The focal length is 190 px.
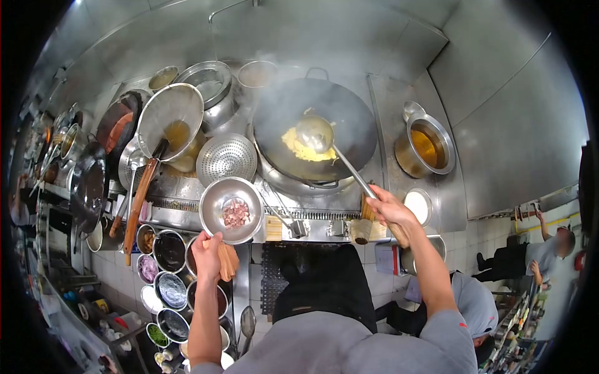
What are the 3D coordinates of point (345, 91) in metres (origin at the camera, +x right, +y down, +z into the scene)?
(0.169, -0.370, 0.655)

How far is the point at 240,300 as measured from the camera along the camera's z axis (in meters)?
1.01

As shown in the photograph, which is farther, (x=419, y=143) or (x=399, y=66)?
(x=399, y=66)

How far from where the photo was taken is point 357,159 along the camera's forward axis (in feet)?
2.02

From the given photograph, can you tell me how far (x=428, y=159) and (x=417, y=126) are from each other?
0.517 ft

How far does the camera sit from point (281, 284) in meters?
1.29

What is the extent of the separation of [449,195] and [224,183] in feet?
3.03

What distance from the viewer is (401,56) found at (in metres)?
0.76

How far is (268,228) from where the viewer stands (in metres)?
0.67

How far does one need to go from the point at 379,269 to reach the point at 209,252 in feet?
4.72

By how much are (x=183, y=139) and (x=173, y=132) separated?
0.06 metres

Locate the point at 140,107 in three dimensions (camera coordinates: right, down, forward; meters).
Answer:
(-0.799, -0.401, 0.628)

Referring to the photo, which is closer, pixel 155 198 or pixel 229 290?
pixel 229 290

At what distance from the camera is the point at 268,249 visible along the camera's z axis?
1.36m

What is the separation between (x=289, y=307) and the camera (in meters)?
0.53

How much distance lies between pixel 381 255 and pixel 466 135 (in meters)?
1.11

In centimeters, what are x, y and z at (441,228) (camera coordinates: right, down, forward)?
(67.8, 19.7, 73.8)

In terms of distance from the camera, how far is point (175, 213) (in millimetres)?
645

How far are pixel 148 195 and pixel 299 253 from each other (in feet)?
3.62

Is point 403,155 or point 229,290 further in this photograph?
point 403,155

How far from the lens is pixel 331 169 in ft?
2.29

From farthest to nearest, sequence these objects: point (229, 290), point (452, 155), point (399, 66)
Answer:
point (399, 66) → point (452, 155) → point (229, 290)

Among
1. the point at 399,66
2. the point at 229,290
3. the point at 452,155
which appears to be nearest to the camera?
the point at 229,290
